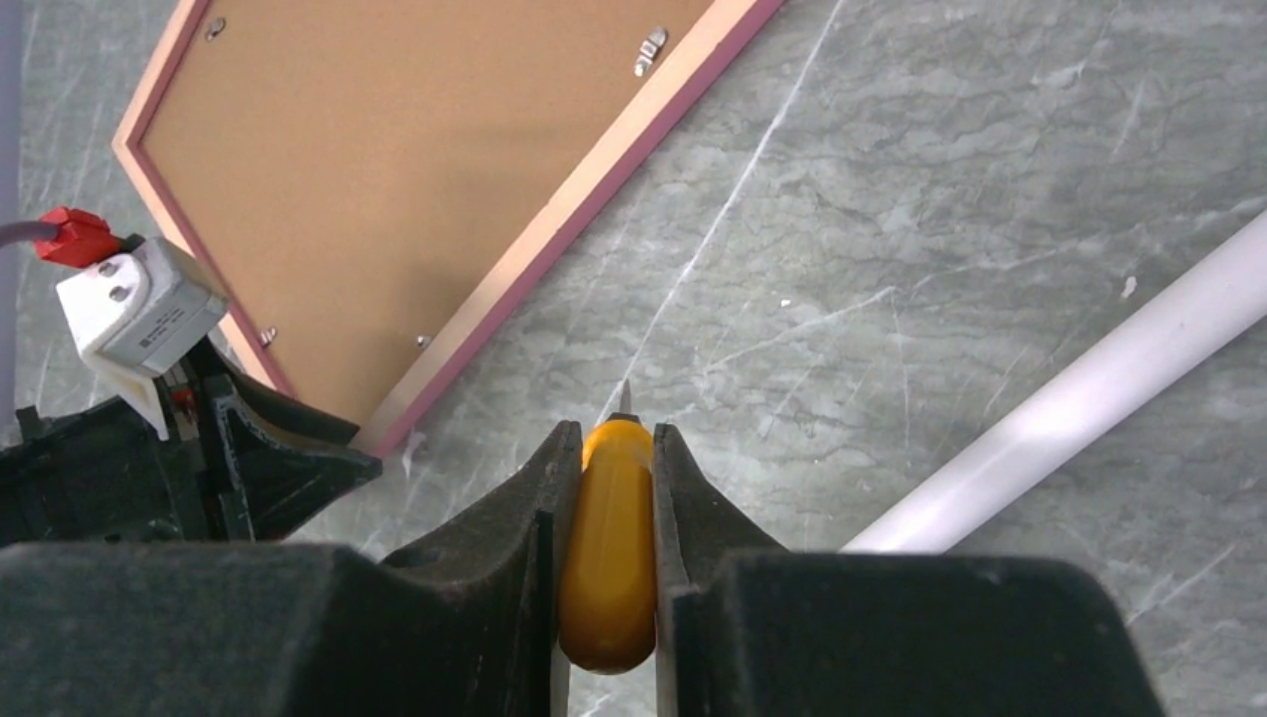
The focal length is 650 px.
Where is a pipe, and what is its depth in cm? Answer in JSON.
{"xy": [1212, 305], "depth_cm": 21.0}
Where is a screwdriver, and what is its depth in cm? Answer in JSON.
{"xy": [608, 563], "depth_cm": 10.0}
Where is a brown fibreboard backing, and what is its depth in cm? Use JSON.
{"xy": [371, 133], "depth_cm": 38.8}
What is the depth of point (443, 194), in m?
0.37
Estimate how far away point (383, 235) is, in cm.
38.9
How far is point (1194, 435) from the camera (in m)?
0.23
